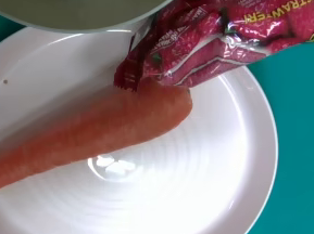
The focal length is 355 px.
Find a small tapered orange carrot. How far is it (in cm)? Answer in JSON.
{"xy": [82, 136], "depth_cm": 17.8}
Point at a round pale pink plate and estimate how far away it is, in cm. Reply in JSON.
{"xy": [136, 218], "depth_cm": 23.3}
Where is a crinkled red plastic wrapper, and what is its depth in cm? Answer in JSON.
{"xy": [244, 23], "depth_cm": 13.7}
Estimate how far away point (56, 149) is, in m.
0.18
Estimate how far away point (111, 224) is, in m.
0.23
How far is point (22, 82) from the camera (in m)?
0.19
